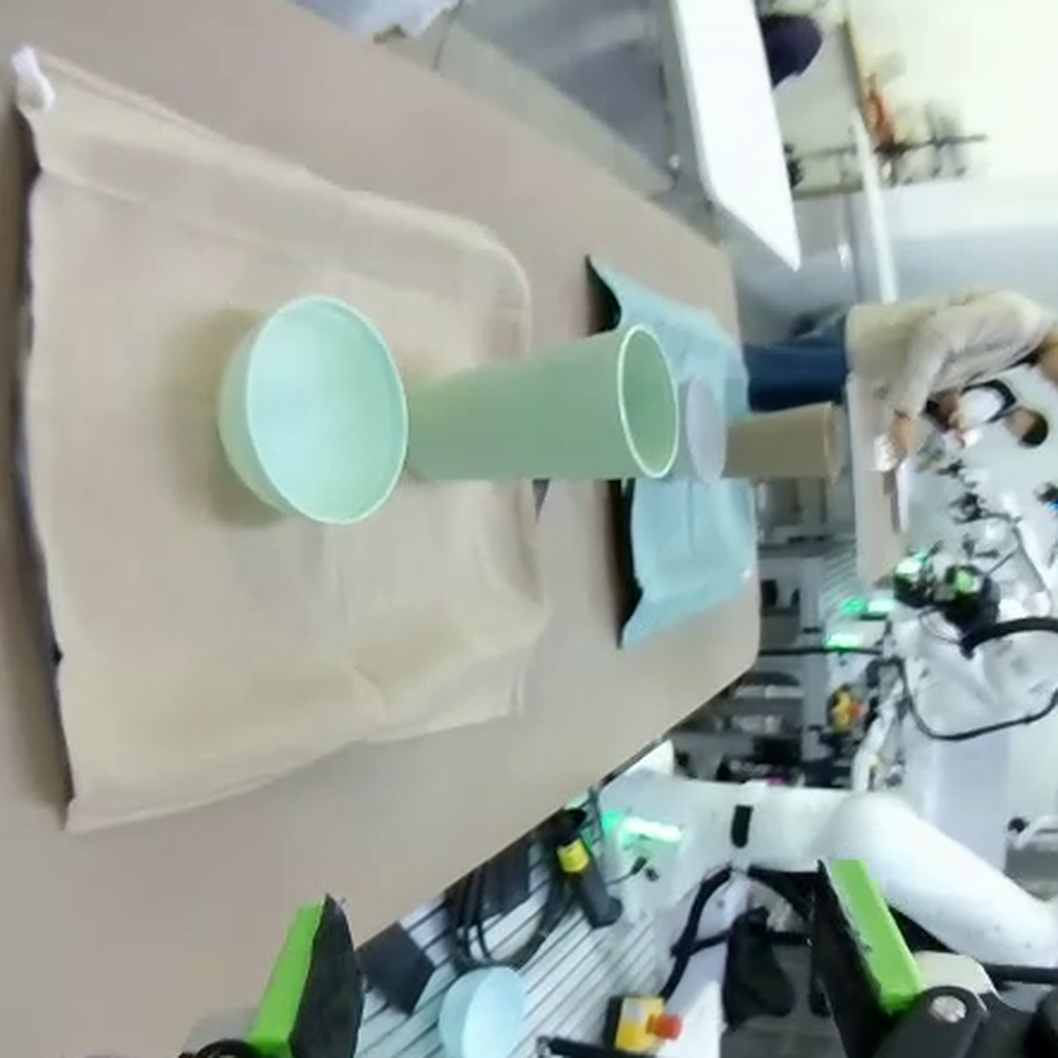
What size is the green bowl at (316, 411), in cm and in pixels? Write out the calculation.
Physical size ≈ 12.1 cm
Edges: (312, 294), (312, 519)
Size in pixels = 519 - 294 = 225 px
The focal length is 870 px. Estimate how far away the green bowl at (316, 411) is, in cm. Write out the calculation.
Depth = focal length × physical size / size in pixels = 870 × 12.1 / 225 = 46.8 cm
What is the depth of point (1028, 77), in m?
3.471
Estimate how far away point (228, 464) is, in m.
0.437
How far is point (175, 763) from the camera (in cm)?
40.8
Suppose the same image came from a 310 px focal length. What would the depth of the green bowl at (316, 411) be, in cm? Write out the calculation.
Depth = focal length × physical size / size in pixels = 310 × 12.1 / 225 = 16.7 cm
